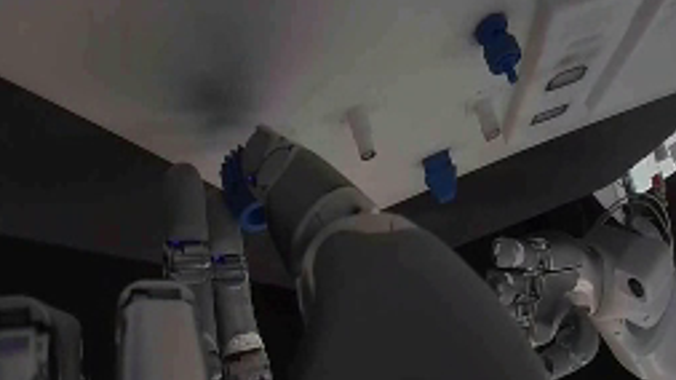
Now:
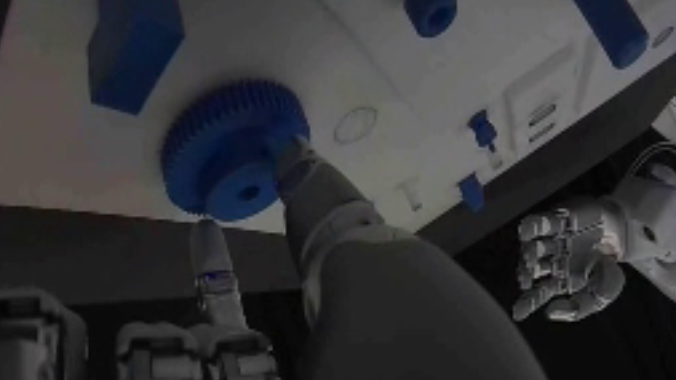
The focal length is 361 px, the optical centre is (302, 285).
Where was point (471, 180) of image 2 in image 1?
[442, 160]
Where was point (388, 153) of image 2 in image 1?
[338, 15]
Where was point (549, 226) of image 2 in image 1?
[523, 256]
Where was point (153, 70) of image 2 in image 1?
moved
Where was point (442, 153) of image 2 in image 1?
[420, 78]
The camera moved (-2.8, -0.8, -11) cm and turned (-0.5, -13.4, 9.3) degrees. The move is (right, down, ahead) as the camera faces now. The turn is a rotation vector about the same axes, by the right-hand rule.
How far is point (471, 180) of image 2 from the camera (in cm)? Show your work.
Match in image 1: (442, 160)
Lens distortion: too large to triangulate
Depth by eye ≈ 29.8 cm
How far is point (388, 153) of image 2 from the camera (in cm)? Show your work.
Match in image 1: (338, 15)
Lens distortion: too large to triangulate
Depth by eye ≈ 20.7 cm
